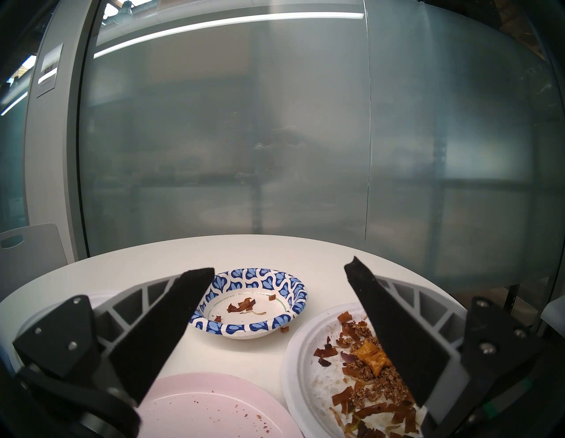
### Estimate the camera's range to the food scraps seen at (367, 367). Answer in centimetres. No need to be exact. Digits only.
21

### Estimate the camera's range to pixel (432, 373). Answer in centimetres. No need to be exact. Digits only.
5

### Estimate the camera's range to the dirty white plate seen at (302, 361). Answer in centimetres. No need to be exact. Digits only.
22

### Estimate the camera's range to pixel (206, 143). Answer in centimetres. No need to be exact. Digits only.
84

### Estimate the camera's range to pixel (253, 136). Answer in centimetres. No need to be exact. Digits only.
82

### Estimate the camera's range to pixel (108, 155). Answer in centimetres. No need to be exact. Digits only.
90

